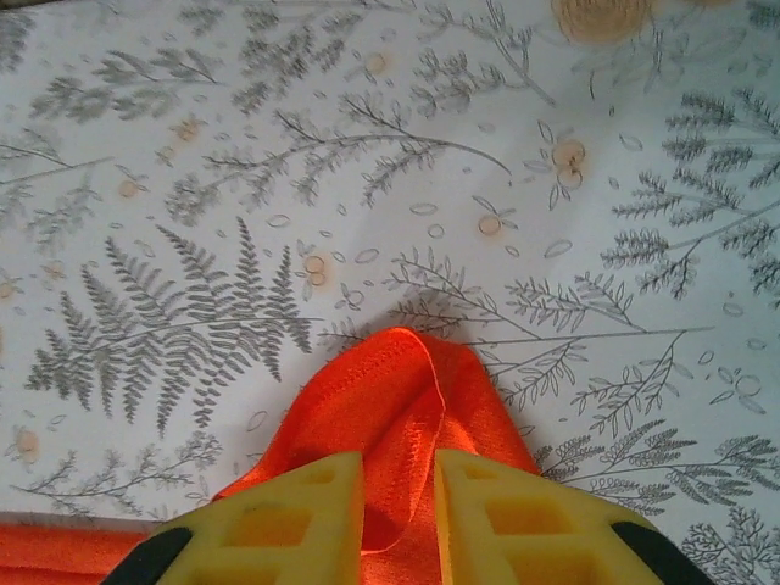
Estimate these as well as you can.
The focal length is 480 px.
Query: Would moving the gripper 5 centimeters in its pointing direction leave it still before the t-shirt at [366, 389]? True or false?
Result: true
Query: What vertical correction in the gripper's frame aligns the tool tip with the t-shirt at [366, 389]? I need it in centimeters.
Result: 4.4 centimeters down
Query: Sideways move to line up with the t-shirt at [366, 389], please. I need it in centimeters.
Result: 1.1 centimeters left
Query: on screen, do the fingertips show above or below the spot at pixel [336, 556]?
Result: above
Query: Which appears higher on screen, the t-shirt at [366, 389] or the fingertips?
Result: the t-shirt at [366, 389]
